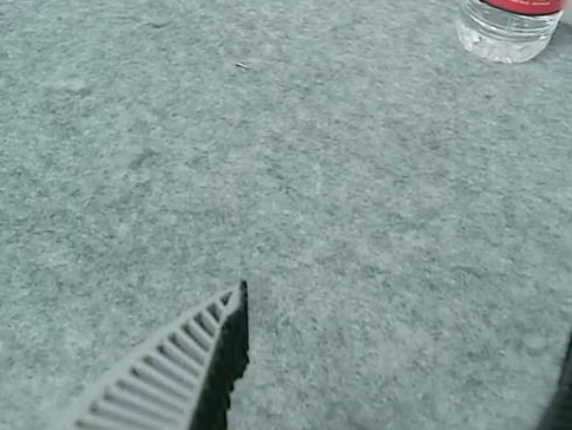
point (422, 256) depth - 9.4 inches.
range to point (479, 15) - 13.3 inches.
est. distance point (191, 98) to point (355, 233) - 5.0 inches.
